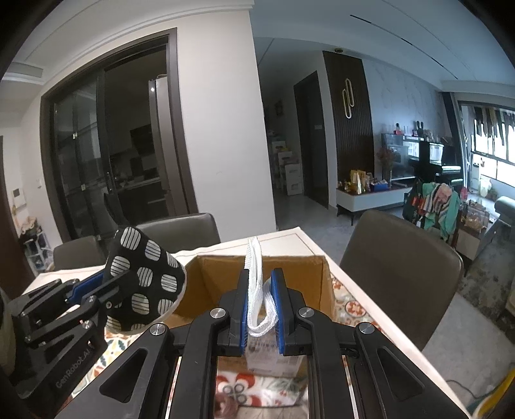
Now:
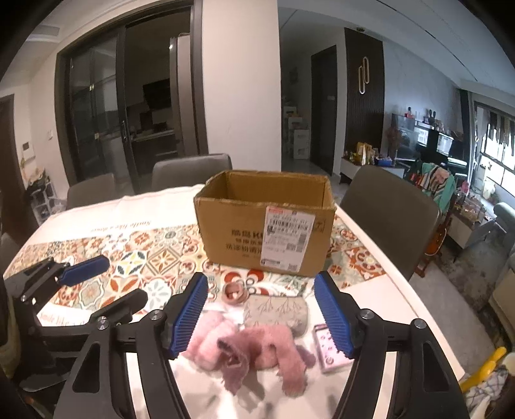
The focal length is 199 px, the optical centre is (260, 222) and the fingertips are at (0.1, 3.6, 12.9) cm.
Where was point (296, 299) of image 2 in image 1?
[293, 409]
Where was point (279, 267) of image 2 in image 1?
[272, 373]
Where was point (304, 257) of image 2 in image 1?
[301, 363]
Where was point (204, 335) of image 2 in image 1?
out of view
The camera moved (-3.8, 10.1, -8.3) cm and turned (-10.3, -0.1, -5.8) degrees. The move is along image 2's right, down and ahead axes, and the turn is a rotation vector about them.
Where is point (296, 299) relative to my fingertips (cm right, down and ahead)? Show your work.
In image 1: (293, 409)
Lens distortion: too large to triangulate
Depth ≈ 30.7 cm
Right of the camera ≈ 5.9 cm
Down from the camera ≈ 12.7 cm
Offset = (right, down, depth) − fingertips = (5.9, 12.7, 30.7) − (0.1, 3.6, 12.9) = (5.8, 9.1, 17.8) cm
Between the fingers? no
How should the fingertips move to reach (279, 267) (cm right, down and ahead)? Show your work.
In image 1: (272, 373)
Lens distortion: too large to triangulate
Depth ≈ 35.6 cm
Right of the camera ≈ 3.5 cm
Down from the camera ≈ 8.3 cm
Offset = (right, down, depth) − fingertips = (3.5, 8.3, 35.6) − (0.1, 3.6, 12.9) = (3.4, 4.7, 22.7) cm
Between the fingers? no
